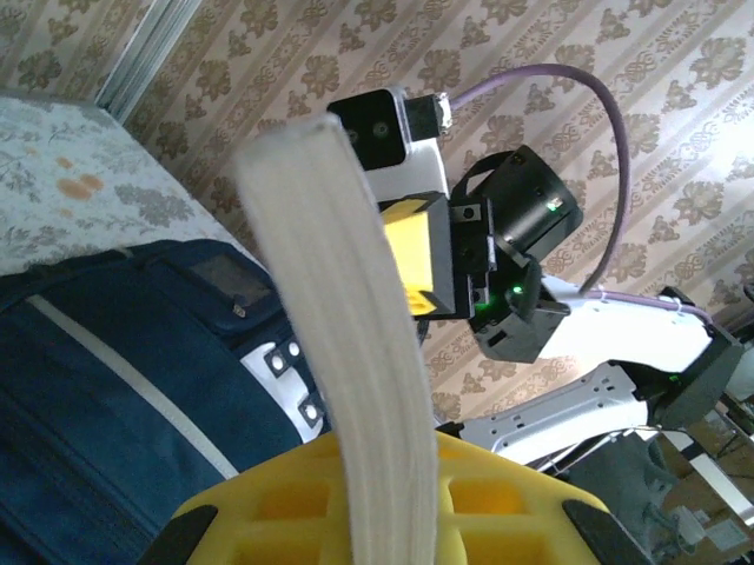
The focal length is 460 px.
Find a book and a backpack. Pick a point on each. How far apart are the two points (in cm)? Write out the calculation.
Book: pixel (310, 206), depth ≈ 4.9 cm
Backpack: pixel (106, 323), depth ≈ 33.4 cm
Offset in the image plane ≈ 19.8 cm
Depth offset = 33.4 - 4.9 = 28.5 cm
Total distance = √(offset in the image plane² + depth offset²) = √(19.8² + 28.5²) = 34.7 cm
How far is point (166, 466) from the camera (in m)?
0.30
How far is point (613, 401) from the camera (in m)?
0.48
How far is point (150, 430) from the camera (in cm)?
29.8
